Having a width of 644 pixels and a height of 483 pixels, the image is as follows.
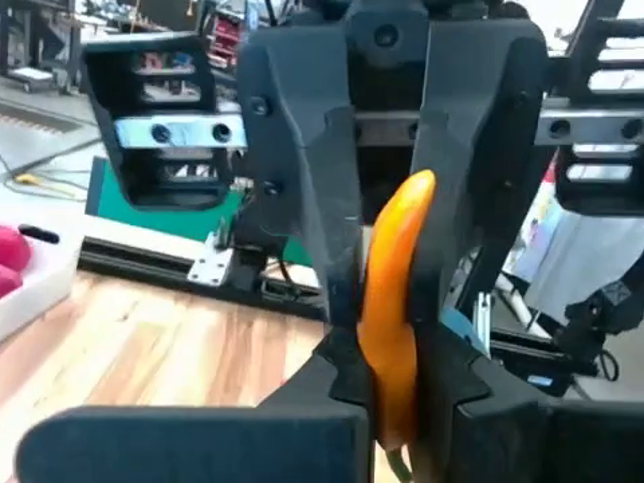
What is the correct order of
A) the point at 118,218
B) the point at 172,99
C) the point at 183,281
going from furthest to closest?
the point at 118,218 → the point at 183,281 → the point at 172,99

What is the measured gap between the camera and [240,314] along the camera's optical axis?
25.59 inches

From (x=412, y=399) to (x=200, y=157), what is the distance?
116 mm

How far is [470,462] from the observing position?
5.3cm

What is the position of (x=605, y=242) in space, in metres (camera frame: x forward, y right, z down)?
(2.483, 1.696, 0.004)

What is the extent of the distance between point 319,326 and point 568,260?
8.563 ft

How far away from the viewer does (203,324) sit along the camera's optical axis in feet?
1.989

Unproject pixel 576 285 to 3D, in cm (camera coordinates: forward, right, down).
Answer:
(262.5, 159.9, 27.4)

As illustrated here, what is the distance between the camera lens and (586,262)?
2.587m

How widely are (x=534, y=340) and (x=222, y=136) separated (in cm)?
78.9

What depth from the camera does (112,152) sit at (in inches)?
5.76

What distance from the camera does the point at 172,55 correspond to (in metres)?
0.139

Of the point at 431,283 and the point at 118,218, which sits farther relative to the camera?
the point at 118,218

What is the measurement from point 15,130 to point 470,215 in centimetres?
478.6

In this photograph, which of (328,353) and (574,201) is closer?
(328,353)

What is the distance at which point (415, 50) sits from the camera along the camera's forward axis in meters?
0.124

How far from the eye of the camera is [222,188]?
0.161 meters
